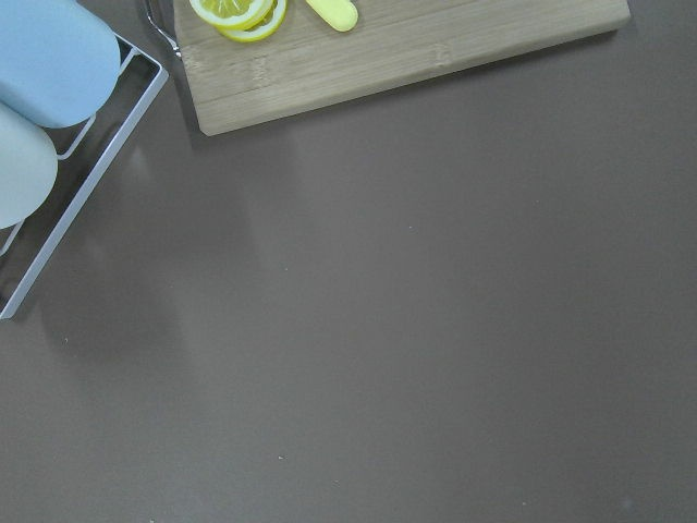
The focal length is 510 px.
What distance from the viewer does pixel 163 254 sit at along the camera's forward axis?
387 millimetres

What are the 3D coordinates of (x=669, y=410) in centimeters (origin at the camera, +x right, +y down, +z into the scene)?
(24.3, 11.1, 38.3)

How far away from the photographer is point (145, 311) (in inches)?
15.23

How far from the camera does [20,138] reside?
0.923ft

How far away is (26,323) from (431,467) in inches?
12.94

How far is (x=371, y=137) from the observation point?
0.386m

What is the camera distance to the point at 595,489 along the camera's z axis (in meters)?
0.383

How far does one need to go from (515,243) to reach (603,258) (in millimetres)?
68

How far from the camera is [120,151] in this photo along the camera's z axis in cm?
38.8

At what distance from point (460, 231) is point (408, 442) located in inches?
6.50

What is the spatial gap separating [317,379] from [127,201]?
0.653ft

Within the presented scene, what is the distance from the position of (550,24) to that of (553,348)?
0.240 meters

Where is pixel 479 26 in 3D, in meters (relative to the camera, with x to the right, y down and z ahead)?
(0.095, -0.174, 0.370)

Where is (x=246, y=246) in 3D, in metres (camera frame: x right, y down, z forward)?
(-0.078, -0.014, 0.386)

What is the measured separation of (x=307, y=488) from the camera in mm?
385

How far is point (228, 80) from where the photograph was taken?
0.371 metres

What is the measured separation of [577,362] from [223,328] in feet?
0.885

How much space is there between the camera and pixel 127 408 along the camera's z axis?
1.268 feet
